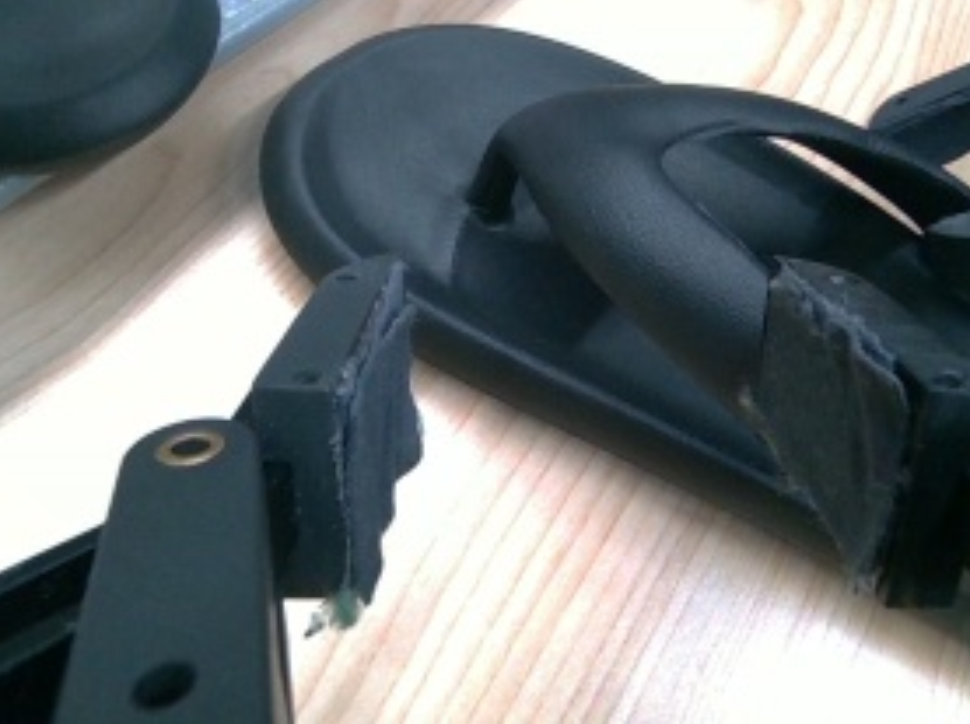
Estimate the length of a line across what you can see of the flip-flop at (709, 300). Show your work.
True size ~ 9.2 cm
Edge pixels: (629, 458), (807, 108)
Size in pixels = sqrt((807 - 629)**2 + (458 - 108)**2) = 393 px
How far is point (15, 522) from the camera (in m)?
0.150
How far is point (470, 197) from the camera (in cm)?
19.4
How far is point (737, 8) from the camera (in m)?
0.289
